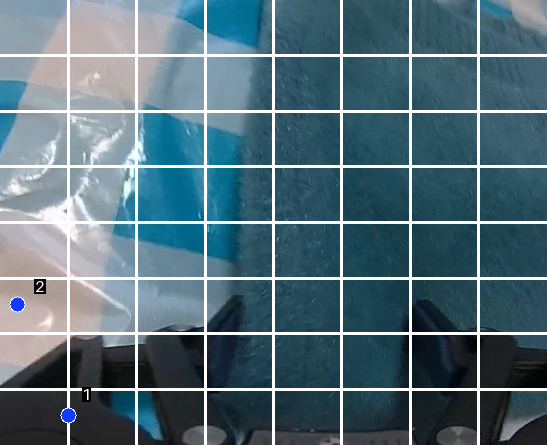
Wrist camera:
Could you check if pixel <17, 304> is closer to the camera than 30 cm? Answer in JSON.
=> {"result": true}
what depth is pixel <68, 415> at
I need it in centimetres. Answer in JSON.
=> {"result_cm": 6.5}
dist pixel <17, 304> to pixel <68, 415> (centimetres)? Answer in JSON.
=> {"result_cm": 8.5}
